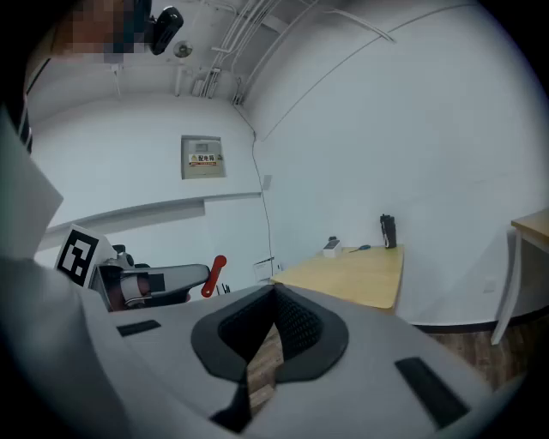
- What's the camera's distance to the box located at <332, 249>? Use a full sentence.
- The depth of the box located at <332, 249> is 0.77 meters.
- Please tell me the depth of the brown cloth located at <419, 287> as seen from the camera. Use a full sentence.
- I can't tell, because I don't see any brown cloth.
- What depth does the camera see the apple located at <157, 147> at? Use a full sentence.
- I don't see any apple in this image.
